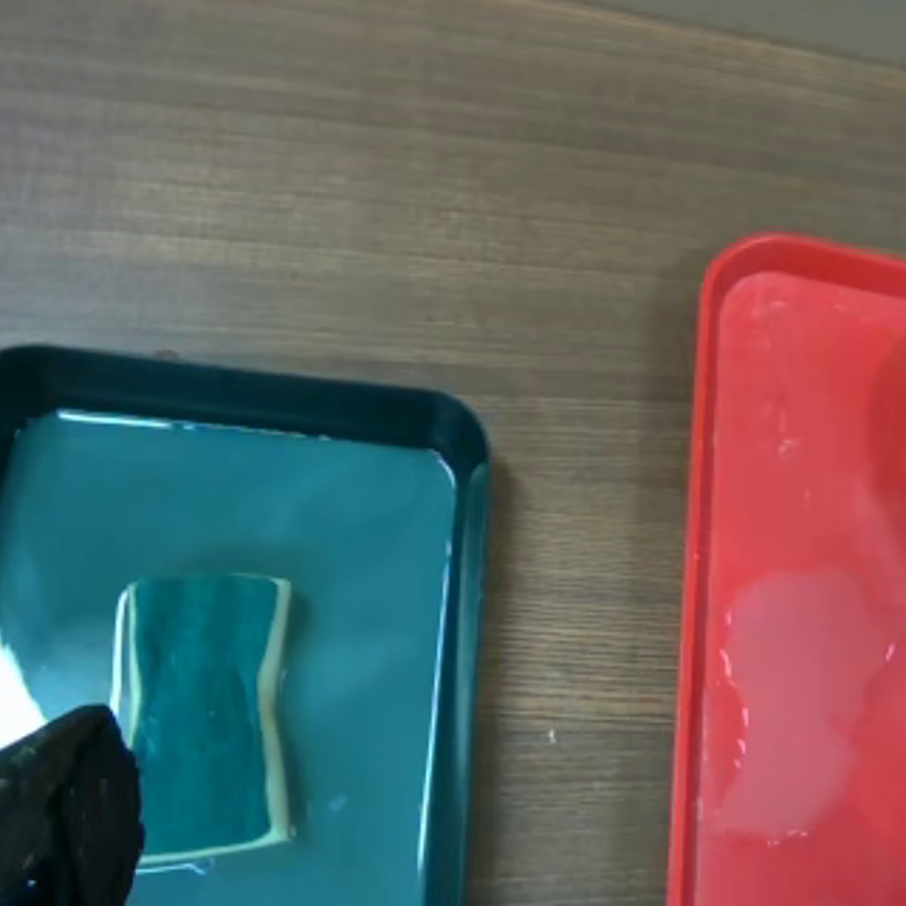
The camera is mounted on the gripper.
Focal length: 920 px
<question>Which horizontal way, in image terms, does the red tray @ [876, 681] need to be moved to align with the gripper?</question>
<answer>Left.</answer>
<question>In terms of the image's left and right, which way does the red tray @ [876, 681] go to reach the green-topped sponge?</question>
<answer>Left.</answer>
